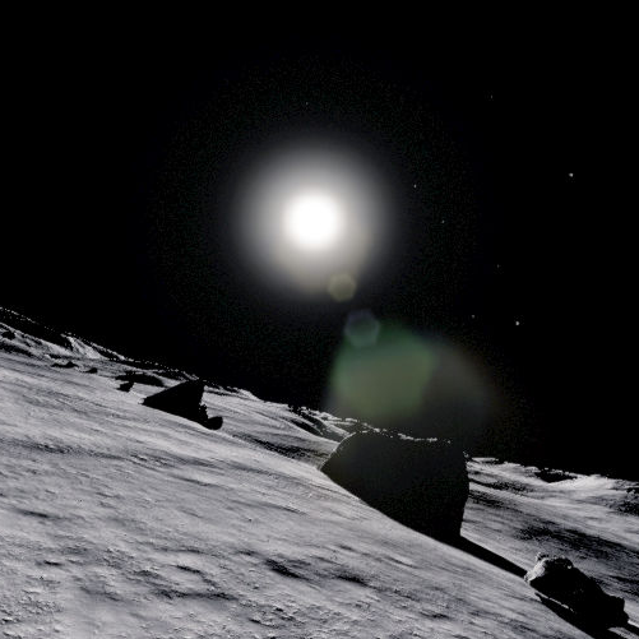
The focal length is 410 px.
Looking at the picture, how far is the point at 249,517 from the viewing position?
535 inches

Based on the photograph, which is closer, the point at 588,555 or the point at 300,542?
the point at 300,542

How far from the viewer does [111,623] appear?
6.01 m

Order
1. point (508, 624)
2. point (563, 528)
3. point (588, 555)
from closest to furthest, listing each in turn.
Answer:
point (508, 624)
point (588, 555)
point (563, 528)

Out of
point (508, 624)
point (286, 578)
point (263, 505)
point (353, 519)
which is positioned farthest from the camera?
point (353, 519)

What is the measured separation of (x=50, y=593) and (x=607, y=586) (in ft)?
194

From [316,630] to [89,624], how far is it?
11.4ft

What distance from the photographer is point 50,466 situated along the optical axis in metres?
14.1

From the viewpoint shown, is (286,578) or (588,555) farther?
(588,555)

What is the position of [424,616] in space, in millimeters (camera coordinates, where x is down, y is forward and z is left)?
(6481, 8950, -2328)

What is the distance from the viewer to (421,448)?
35004 millimetres

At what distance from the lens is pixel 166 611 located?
6.65 meters

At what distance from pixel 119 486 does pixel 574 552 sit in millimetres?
67647

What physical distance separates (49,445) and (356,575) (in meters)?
13.5

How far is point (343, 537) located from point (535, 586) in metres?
6.55

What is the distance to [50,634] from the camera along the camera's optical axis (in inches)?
215

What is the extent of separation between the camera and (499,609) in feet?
35.8

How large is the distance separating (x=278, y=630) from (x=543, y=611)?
32.0 feet

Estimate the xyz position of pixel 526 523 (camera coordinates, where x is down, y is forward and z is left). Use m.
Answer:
(34.60, 67.50, -35.22)

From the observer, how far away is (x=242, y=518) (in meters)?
13.2

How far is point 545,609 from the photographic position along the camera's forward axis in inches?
485

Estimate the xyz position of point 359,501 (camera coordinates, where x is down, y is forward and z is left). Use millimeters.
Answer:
(10632, 23978, -2440)

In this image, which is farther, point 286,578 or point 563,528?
point 563,528
